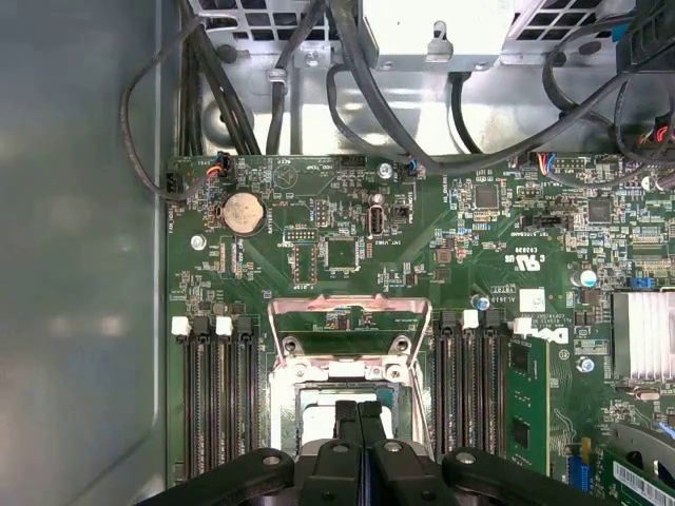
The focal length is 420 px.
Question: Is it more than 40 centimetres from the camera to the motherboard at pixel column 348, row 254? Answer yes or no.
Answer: No

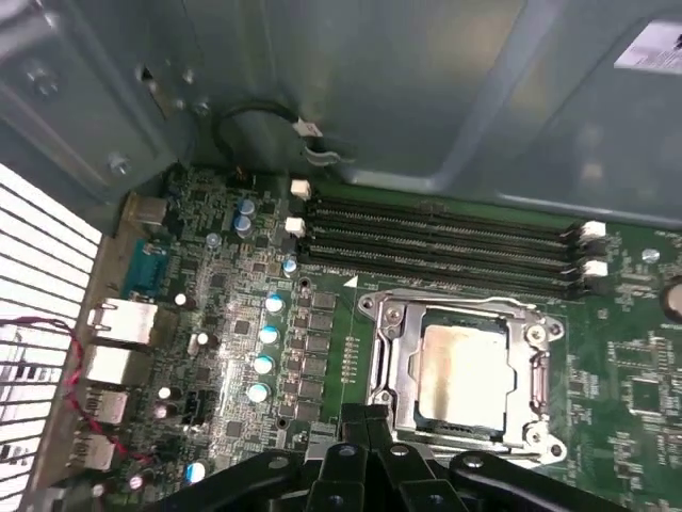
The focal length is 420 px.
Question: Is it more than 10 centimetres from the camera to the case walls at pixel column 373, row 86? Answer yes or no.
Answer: Yes

